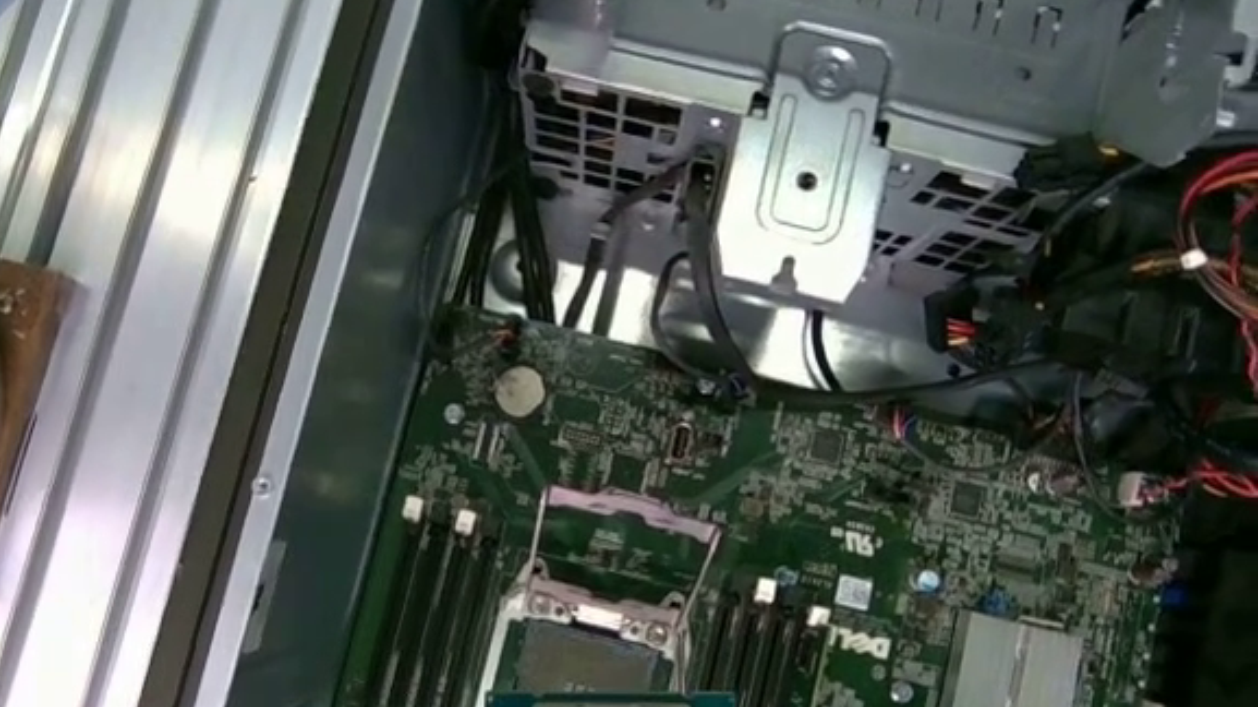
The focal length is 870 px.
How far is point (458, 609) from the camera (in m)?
0.335
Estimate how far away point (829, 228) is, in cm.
26.7
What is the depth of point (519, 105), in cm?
31.0
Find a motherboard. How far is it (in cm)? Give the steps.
Pixel: (925, 616)
Edges: (364, 584), (1149, 645)
Size in the image = √((1149 - 364)² + (645 - 584)²) = 787 px
Physical size ≈ 30.5 cm
Distance = focal length · physical size / size in the image = 870 · 30.5 / 787 = 33.7 cm
